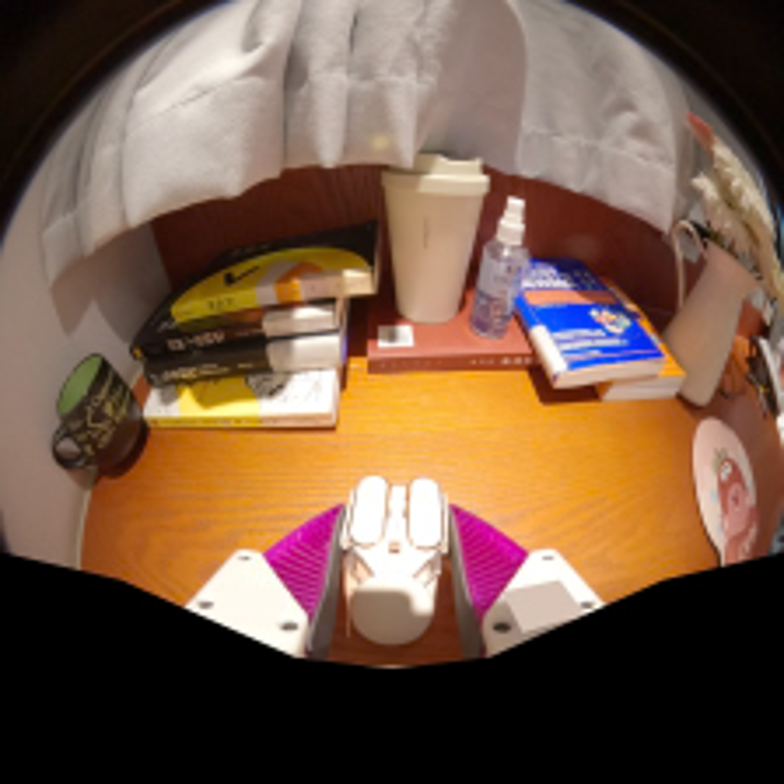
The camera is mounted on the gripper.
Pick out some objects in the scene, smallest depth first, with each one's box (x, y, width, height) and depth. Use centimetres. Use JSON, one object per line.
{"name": "clear spray bottle", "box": [469, 196, 59, 144], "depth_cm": 22.7}
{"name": "yellow and black book", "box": [168, 220, 214, 106], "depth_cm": 24.4}
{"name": "blue book", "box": [514, 259, 151, 129], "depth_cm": 25.4}
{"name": "red book", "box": [368, 287, 171, 87], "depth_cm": 28.1}

